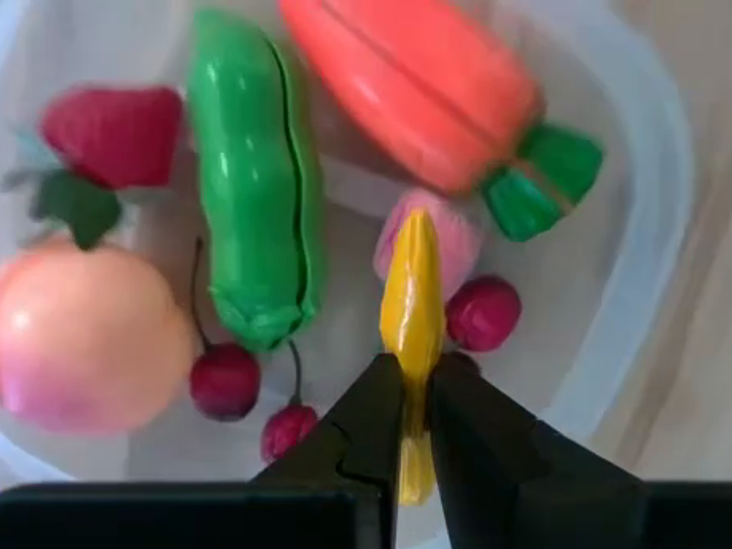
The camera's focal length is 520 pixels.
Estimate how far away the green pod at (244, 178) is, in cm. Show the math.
Actual span ≈ 3.0 cm
Opposite edges: (201, 184), (319, 170)
Apparent span = √((319 - 201)² + (184 - 170)²) = 119 px
Depth = focal length × actual span / apparent span = 520 × 3.0 / 119 = 13.1 cm
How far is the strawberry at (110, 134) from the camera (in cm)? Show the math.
Actual span ≈ 2.5 cm
Opposite edges: (109, 188), (112, 88)
Apparent span = √((112 - 109)² + (188 - 88)²) = 100 px
Depth = focal length × actual span / apparent span = 520 × 2.5 / 100 = 13.0 cm
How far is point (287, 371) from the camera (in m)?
0.17
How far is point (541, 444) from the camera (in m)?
0.07
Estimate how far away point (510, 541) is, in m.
0.06
